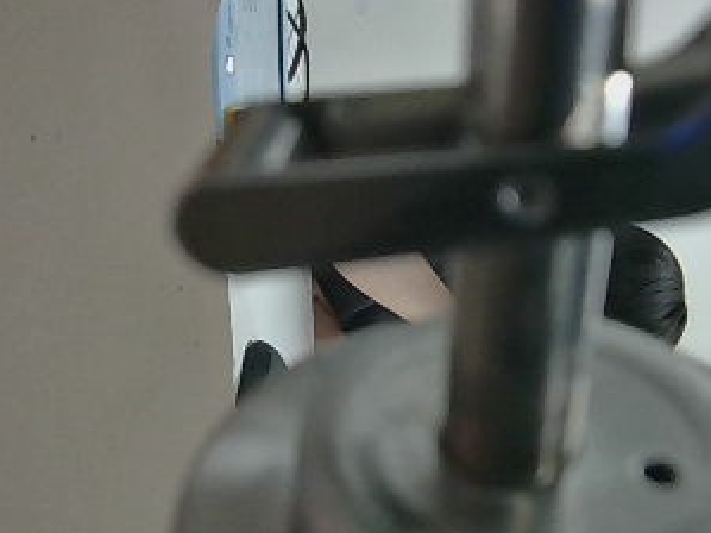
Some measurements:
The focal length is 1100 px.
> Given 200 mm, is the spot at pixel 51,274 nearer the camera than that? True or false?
false
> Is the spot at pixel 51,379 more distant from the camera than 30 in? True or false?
false
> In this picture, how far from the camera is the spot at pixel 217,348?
62.0 cm
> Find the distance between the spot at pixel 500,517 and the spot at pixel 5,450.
28.6 cm
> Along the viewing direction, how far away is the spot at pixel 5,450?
37.6 cm
